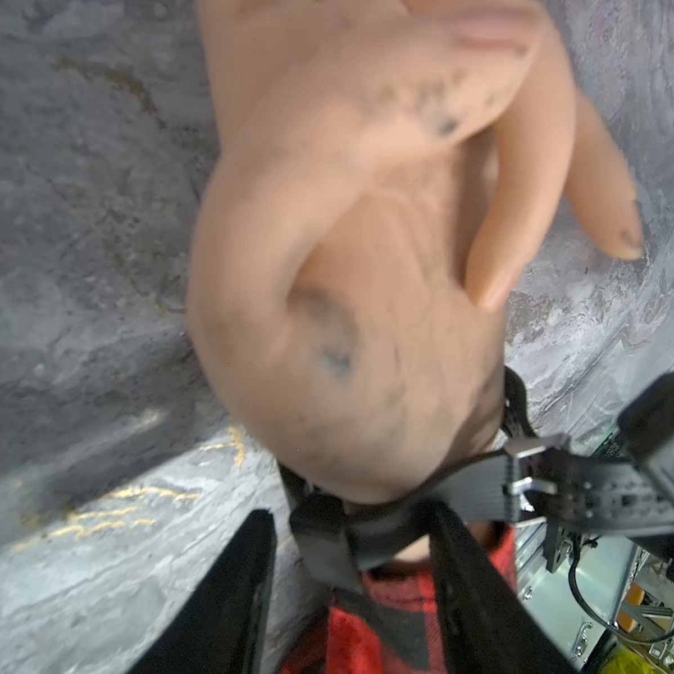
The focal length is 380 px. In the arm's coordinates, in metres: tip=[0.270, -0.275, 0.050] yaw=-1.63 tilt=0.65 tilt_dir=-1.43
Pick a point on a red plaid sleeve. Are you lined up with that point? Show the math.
Red plaid sleeve: pixel (377, 633)
Spot straight below the gripper: (352, 532)
Offset right in the picture: about 0.011 m
Offset up in the picture: about -0.048 m
Picture right, in the arm's axes = (cos(yaw), sin(yaw)) = (cos(-1.63), sin(-1.63)) = (-0.059, -0.998)
Picture up, in the arm's axes = (-sin(yaw), cos(yaw)) = (0.998, -0.059)
Move = offset right * picture right + offset up * picture up = 0.011 * (-0.059, -0.998) + (-0.048) * (0.998, -0.059) = (-0.049, -0.008) m
New position = tip + move = (0.270, -0.275) + (-0.049, -0.008) = (0.221, -0.283) m
Distance to move = sqrt((-0.049)^2 + (-0.008)^2) = 0.050 m
Lined up (within 0.02 m)? 0.050 >= 0.02, so no
